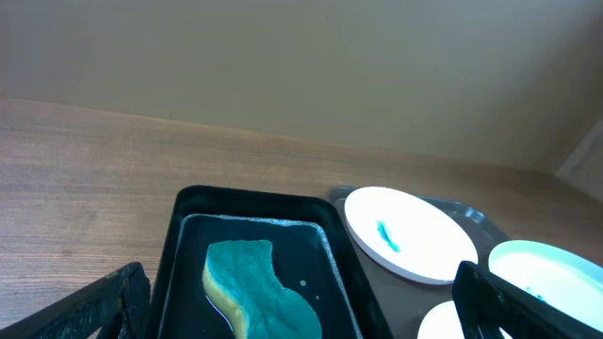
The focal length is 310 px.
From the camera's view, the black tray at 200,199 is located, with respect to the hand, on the left.
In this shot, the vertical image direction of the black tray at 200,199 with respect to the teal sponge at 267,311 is up.
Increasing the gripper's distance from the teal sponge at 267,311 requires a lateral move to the right.
